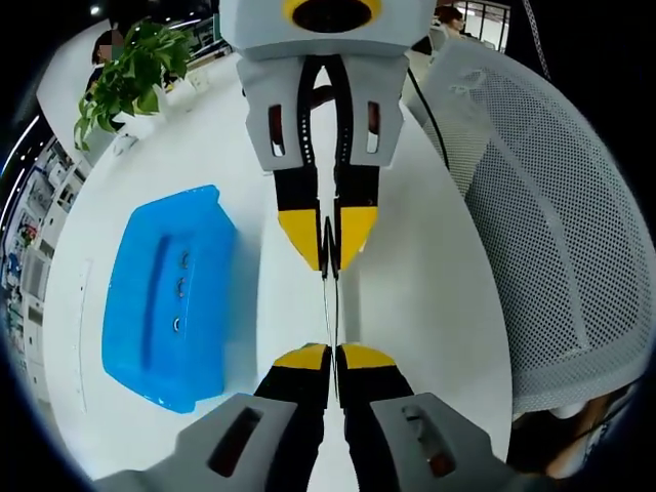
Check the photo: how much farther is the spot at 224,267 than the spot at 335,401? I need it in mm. It's 44 millimeters farther away.
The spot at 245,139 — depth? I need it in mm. 265 millimeters, roughly.
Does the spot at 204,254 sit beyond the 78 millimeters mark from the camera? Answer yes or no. yes
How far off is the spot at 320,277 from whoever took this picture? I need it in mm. Roughly 164 millimeters.
